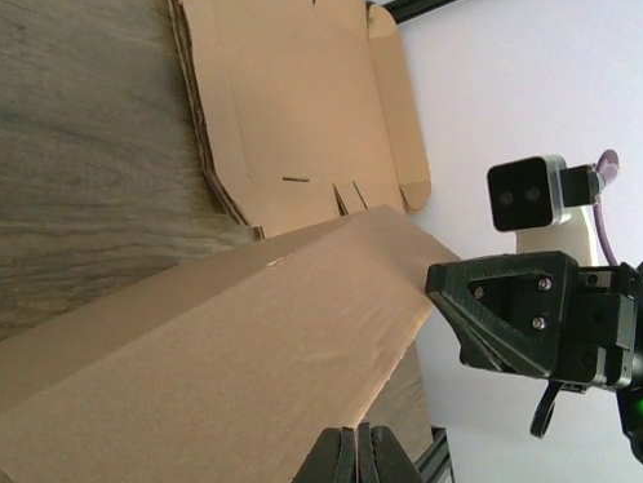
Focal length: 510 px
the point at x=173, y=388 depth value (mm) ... 128
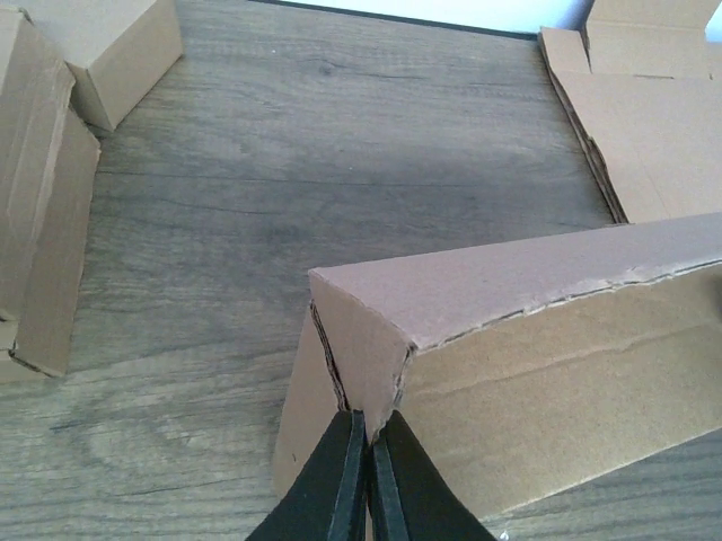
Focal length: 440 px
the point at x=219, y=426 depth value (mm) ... 278
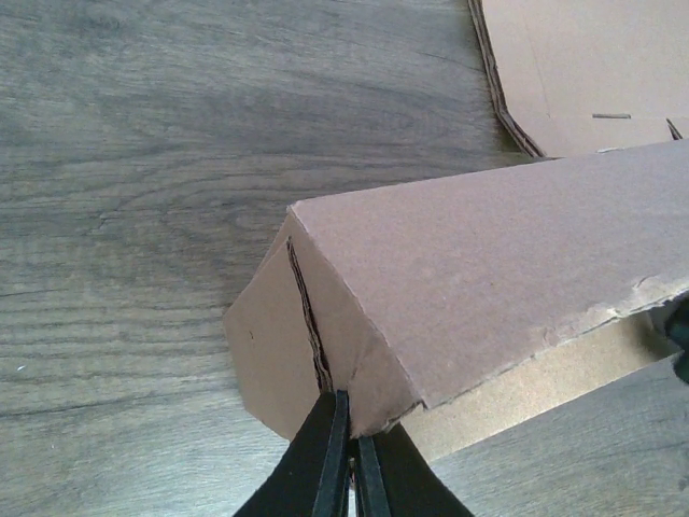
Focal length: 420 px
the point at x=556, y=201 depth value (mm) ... 121
